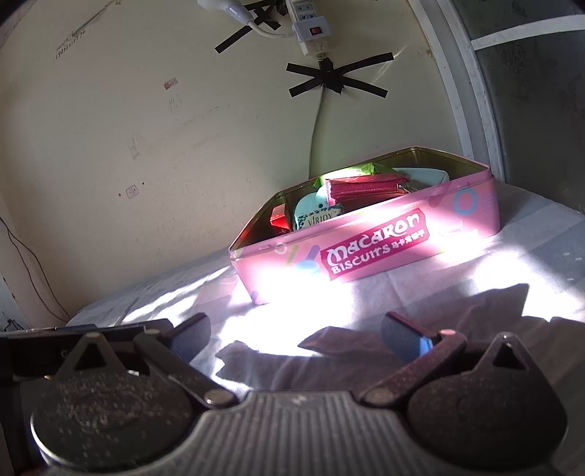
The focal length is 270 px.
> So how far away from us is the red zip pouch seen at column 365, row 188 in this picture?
31.0 cm
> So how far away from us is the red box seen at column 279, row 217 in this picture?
39.6 cm
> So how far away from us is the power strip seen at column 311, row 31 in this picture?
37.1 cm
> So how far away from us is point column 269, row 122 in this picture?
50.3 cm
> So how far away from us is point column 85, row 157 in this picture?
49.5 cm
